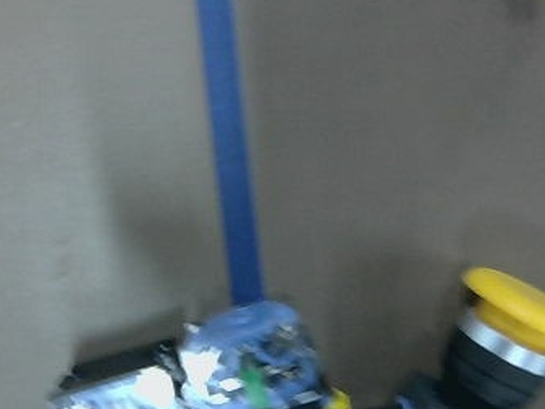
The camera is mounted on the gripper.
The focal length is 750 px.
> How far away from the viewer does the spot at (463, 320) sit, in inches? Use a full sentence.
In camera coordinates, the spot at (463, 320) has a depth of 8.4in.
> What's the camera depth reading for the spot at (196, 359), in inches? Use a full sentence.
The spot at (196, 359) sits 7.9in from the camera.
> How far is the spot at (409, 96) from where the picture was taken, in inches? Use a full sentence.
The camera is separated from the spot at (409, 96) by 8.7in.
